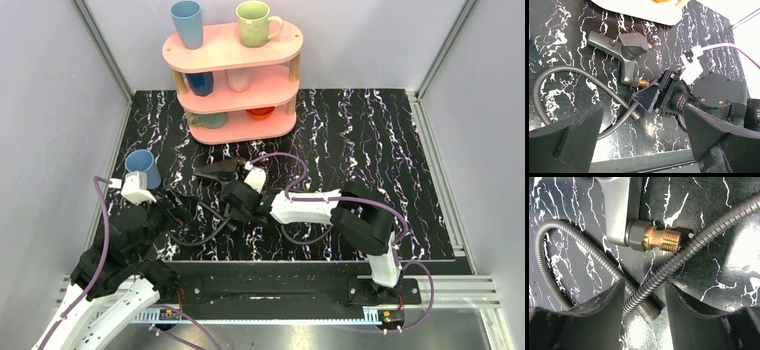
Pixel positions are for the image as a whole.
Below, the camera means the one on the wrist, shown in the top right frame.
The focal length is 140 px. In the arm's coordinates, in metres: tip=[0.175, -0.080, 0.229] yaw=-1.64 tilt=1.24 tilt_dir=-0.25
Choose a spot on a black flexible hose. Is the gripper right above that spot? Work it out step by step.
Black flexible hose: at (563, 68)
Where the gripper would land: (599, 121)
Gap right in the picture ≈ -0.095 m
Gap up in the picture ≈ 0.113 m
Picture right, in the arm's axes = (cos(yaw), sin(yaw)) = (cos(-1.64), sin(-1.64)) = (-0.069, -0.998)
Picture up, in the arm's axes = (-sin(yaw), cos(yaw)) = (0.998, -0.069)
Move = gap right × picture right + gap up × picture up = -0.095 × (-0.069, -0.998) + 0.113 × (0.998, -0.069) = (0.119, 0.087) m
Goal = tip + move = (0.175, -0.080) + (0.119, 0.087) = (0.294, 0.007) m
Distance to move = √(0.119² + 0.087²) = 0.147 m
Lined up (within 0.02 m)? 0.147 ≥ 0.02, so no
